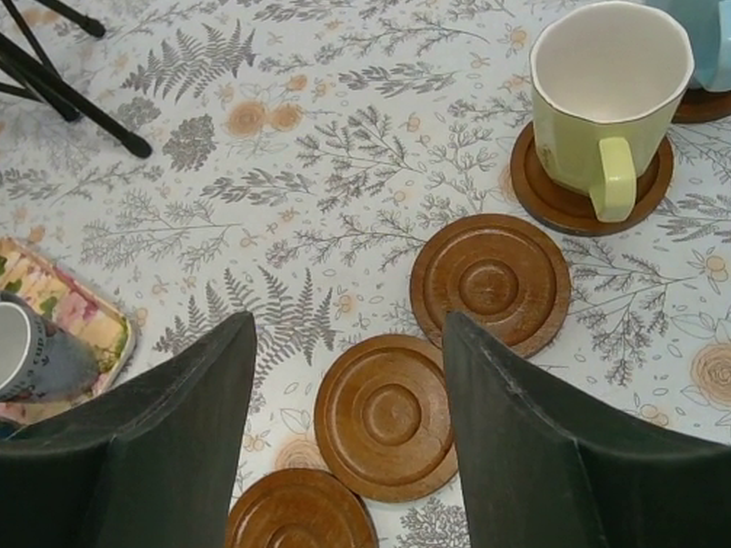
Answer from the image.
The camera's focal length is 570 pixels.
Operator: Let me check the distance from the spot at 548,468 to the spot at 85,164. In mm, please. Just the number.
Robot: 597
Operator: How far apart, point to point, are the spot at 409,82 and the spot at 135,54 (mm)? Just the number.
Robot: 317
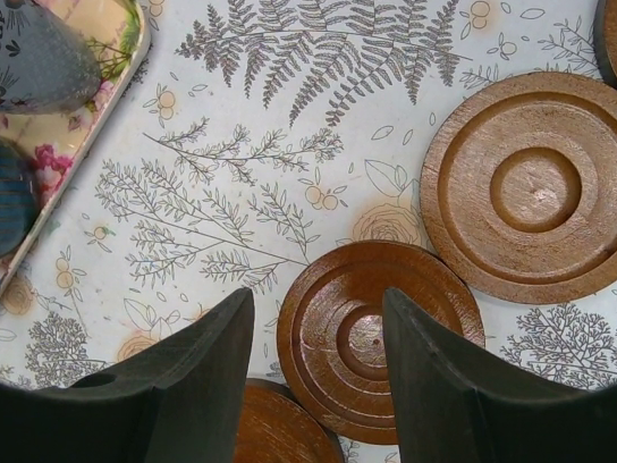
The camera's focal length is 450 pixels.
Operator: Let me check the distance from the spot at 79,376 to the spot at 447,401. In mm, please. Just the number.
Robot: 290
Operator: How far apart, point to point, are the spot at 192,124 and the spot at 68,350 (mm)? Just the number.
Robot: 171
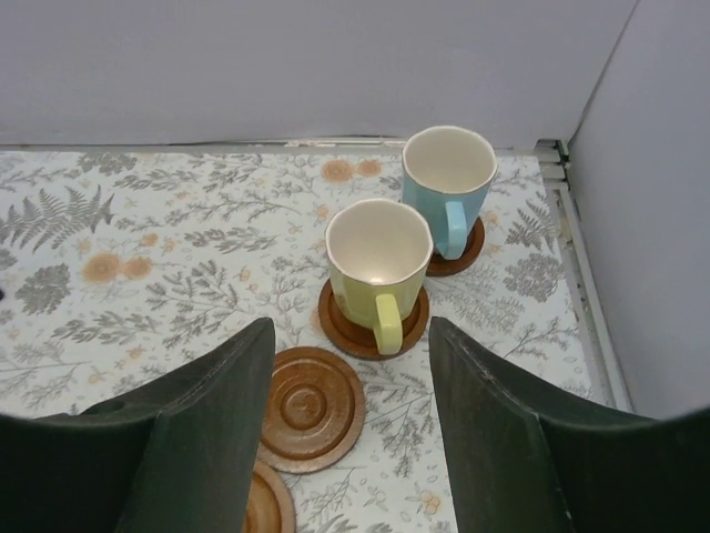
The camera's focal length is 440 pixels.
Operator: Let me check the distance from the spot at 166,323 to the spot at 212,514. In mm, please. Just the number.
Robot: 388
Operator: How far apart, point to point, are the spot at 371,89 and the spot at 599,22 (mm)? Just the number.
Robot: 250
